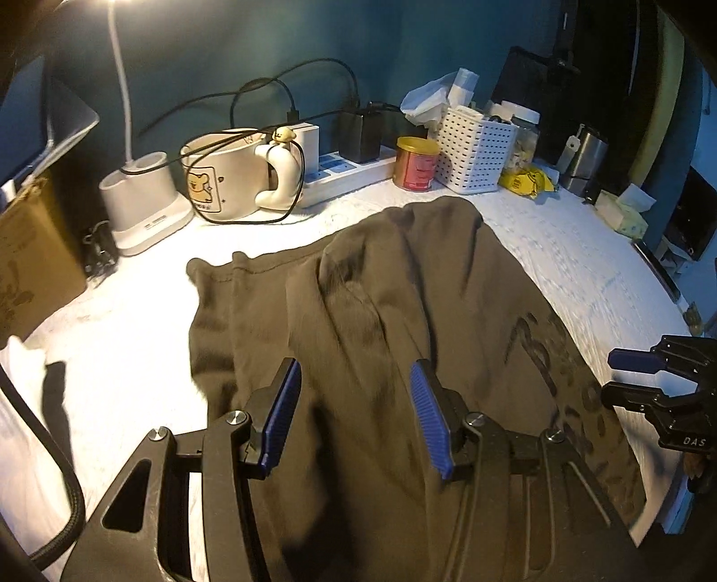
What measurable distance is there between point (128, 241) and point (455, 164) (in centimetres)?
41.2

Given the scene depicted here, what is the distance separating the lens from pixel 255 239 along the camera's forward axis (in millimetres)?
249

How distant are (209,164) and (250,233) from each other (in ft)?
0.272

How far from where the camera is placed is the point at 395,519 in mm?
99

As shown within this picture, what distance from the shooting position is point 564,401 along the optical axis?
0.487 feet

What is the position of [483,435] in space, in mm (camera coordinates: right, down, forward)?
(37, 41, 67)

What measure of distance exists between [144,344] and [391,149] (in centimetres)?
36.3

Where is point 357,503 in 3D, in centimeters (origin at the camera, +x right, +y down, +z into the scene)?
(0.1, 9.8, 10.4)

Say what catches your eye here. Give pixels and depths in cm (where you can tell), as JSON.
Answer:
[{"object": "gold lid", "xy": [417, 143], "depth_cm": 30.9}, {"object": "black printed design", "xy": [538, 353], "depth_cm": 16.9}, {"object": "crumpled white cloth", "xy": [25, 365]}]

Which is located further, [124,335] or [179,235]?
[179,235]

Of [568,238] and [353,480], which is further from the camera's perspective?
[568,238]

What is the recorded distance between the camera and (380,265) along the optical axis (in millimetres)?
190

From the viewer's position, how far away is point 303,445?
120 millimetres

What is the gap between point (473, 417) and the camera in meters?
0.076

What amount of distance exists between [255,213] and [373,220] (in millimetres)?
144

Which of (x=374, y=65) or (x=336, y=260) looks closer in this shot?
(x=336, y=260)

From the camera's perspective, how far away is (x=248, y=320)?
0.171 m

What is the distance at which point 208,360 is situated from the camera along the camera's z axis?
15.3 centimetres
